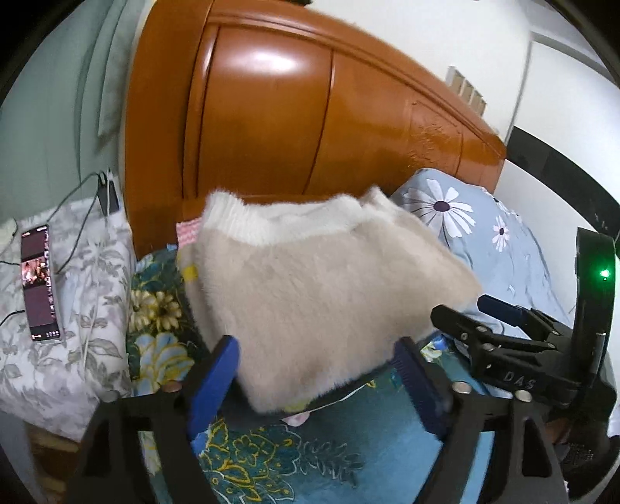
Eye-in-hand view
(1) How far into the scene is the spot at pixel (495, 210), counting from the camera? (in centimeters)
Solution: 64 centimeters
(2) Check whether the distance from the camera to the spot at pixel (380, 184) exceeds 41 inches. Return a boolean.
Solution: false
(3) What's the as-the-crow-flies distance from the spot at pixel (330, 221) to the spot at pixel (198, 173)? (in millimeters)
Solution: 323 millimeters
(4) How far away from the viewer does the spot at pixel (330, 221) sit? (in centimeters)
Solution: 27 centimeters
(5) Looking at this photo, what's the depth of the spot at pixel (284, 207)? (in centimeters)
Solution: 29 centimeters
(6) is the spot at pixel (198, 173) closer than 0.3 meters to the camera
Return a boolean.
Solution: false
